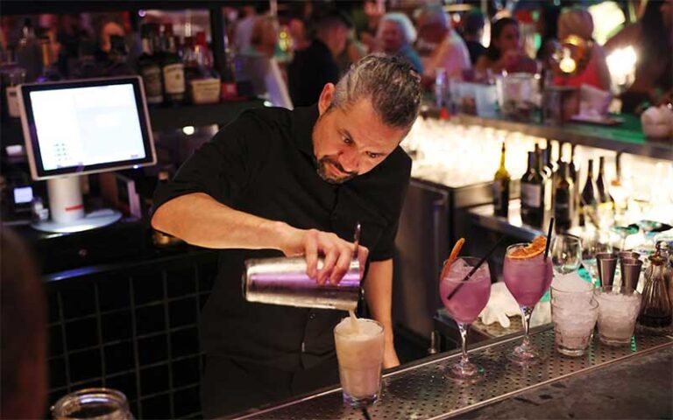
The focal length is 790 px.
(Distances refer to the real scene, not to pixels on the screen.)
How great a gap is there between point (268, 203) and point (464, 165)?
9.46ft

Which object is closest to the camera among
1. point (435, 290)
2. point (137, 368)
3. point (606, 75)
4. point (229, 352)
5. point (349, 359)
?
point (349, 359)

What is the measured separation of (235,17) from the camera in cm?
1248

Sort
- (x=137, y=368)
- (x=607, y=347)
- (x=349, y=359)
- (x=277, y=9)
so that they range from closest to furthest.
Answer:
1. (x=349, y=359)
2. (x=607, y=347)
3. (x=137, y=368)
4. (x=277, y=9)

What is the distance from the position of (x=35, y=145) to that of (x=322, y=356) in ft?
5.50

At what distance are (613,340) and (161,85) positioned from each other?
108 inches

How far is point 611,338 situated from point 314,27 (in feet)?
18.4

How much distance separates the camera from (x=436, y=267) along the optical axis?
179 inches

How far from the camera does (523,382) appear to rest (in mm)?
1637

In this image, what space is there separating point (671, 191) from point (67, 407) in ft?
7.86

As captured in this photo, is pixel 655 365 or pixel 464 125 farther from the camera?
pixel 464 125

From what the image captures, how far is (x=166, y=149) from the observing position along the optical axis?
164 inches

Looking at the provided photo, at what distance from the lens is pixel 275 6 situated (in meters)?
10.7

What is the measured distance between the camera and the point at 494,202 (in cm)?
434

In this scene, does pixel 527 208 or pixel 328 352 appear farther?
pixel 527 208

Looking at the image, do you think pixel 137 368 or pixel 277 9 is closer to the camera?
pixel 137 368

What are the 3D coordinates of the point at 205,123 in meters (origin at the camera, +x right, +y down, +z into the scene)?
(-0.65, -0.43, 3.91)

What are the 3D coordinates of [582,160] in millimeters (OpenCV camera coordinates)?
(1316, -265, 4242)

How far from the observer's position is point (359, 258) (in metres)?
1.54

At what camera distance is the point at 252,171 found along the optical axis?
219 centimetres

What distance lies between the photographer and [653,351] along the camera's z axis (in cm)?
176

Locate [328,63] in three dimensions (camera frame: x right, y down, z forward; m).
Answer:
(-0.07, -1.20, 6.50)

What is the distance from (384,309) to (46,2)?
227cm
